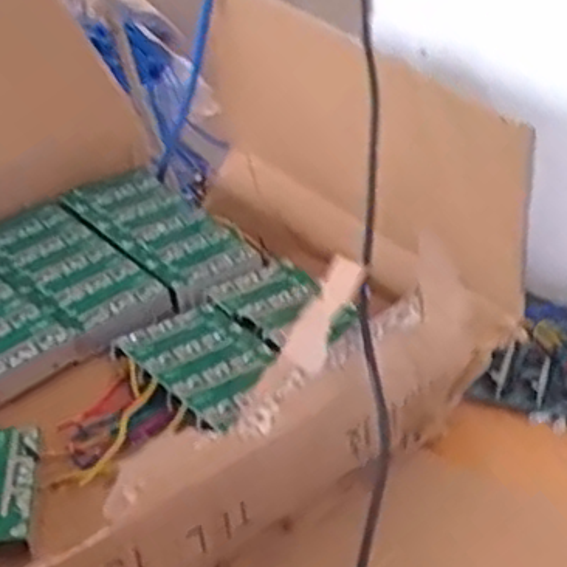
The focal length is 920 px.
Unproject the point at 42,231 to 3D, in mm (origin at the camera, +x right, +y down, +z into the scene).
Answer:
(-185, -39, 728)

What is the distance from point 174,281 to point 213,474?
24.4 cm

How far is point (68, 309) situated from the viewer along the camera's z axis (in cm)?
65.5

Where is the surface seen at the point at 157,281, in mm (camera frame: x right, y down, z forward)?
(-91, -1, 676)

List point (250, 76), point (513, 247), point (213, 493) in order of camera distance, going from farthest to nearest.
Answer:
point (250, 76) > point (513, 247) > point (213, 493)

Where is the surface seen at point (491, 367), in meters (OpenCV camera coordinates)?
(0.162, 0.066, 0.699)

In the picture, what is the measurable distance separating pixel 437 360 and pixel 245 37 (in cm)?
34.8

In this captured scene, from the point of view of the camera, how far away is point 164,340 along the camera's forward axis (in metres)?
0.629

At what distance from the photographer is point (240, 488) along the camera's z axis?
483 mm

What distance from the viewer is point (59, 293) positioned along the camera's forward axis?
2.202ft

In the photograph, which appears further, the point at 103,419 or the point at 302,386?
the point at 103,419

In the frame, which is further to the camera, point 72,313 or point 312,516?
point 72,313

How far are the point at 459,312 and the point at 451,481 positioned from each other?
0.449 ft

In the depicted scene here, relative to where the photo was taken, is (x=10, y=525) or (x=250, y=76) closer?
(x=10, y=525)

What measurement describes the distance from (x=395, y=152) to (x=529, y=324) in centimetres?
22.6

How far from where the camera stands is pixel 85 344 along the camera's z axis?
0.645 metres

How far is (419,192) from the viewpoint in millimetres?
611

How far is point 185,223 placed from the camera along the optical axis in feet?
2.487

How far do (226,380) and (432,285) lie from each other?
150 millimetres

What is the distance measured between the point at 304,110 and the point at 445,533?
1.353 feet

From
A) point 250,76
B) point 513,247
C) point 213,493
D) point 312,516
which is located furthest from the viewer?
point 250,76

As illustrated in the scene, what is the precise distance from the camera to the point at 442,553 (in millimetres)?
569

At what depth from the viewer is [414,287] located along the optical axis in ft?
1.779
